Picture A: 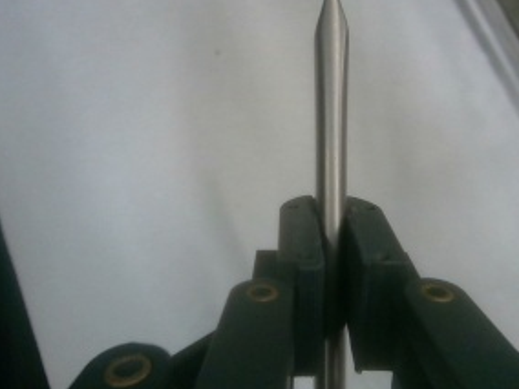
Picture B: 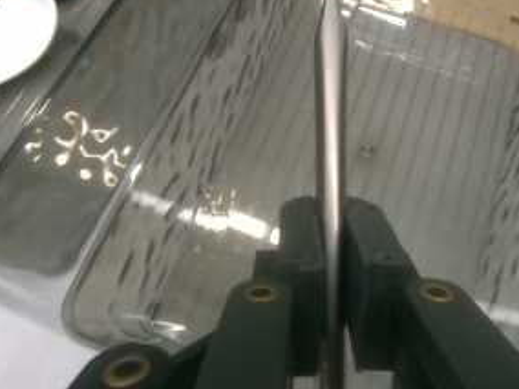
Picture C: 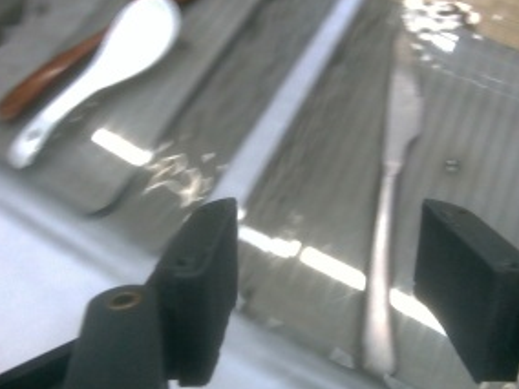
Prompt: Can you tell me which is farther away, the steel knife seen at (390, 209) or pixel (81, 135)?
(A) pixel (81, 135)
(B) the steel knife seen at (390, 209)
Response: (A)

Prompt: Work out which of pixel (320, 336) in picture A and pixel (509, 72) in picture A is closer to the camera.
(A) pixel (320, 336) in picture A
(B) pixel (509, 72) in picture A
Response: (A)

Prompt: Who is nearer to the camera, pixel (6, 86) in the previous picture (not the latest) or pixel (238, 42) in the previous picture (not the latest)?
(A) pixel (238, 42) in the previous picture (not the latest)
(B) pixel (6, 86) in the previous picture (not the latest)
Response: (A)

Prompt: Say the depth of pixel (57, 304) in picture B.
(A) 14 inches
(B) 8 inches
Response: (B)

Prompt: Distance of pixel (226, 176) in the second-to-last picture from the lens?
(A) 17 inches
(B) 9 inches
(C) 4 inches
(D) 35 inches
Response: (B)

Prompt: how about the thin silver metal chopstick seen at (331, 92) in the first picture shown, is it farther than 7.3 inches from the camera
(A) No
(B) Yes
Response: (A)

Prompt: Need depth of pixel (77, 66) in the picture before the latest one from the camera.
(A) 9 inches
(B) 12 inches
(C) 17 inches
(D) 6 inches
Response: (D)

